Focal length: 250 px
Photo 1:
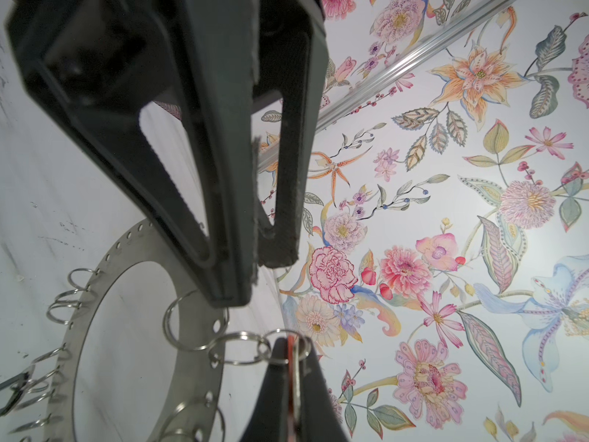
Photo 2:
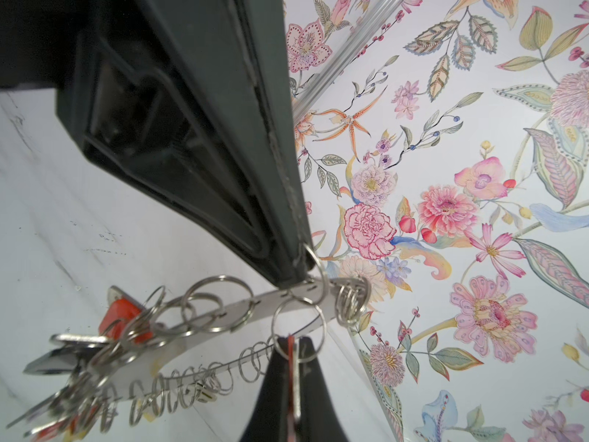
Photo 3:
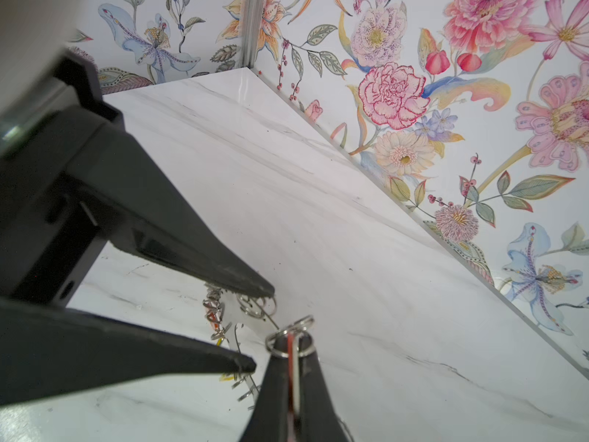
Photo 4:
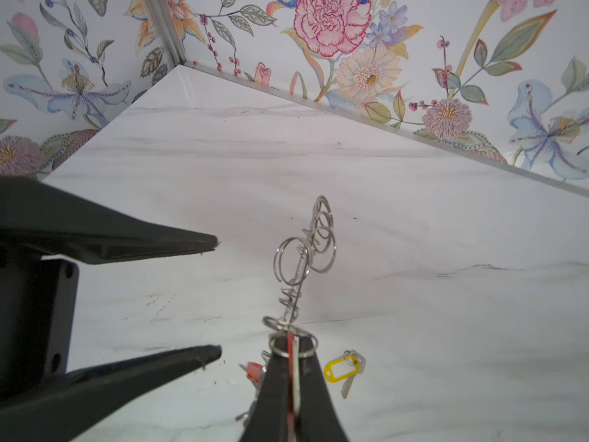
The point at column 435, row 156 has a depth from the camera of 52.3 cm.
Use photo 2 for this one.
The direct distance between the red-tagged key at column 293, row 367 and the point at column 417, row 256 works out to 61.2 cm.
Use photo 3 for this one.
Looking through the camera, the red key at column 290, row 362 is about 8.0 cm away.
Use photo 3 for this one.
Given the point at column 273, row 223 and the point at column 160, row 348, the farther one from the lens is the point at column 273, row 223.
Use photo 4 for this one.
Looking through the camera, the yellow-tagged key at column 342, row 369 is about 34.2 cm away.
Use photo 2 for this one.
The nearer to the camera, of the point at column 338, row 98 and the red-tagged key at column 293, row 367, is the red-tagged key at column 293, row 367.
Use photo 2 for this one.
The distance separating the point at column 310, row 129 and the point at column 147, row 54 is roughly 83.0 cm.
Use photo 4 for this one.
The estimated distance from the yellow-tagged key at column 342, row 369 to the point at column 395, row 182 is 32.6 cm.
